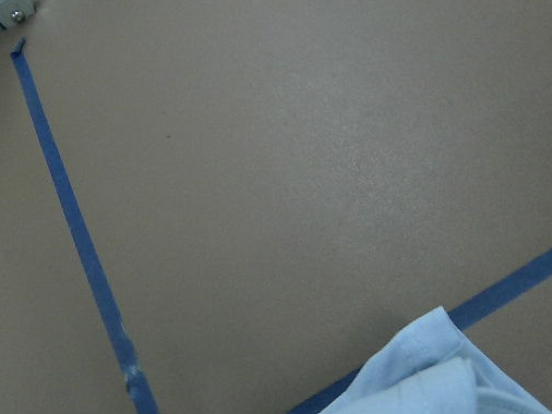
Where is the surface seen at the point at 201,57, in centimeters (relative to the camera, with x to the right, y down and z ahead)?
(-5.1, -10.2, 34.9)

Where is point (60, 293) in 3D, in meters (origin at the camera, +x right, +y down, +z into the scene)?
(-0.122, 0.049, 0.283)

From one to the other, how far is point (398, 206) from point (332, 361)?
85 mm

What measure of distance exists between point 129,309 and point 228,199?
8.1 centimetres

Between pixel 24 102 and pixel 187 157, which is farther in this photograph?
pixel 24 102

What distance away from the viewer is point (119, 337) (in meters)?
0.26

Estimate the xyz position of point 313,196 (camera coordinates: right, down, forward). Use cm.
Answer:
(2.0, -0.6, 27.3)

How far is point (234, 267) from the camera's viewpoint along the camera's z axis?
264 millimetres

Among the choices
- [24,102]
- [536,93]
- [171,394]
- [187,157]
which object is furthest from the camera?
[24,102]

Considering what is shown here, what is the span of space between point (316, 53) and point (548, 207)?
0.17m

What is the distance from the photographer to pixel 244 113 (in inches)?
12.37

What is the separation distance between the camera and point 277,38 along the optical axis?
339mm

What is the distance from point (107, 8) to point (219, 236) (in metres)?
0.24

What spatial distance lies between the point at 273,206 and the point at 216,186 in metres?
0.04

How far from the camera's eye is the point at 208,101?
0.33 metres

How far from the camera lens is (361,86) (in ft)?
0.99

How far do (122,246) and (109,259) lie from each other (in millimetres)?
10

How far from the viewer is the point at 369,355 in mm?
225

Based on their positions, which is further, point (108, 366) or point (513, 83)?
point (513, 83)

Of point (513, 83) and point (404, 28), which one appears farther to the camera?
point (404, 28)

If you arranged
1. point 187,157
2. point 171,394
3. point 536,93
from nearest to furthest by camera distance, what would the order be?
point 171,394 < point 536,93 < point 187,157

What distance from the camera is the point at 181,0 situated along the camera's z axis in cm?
38.4

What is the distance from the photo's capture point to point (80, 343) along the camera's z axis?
264 millimetres
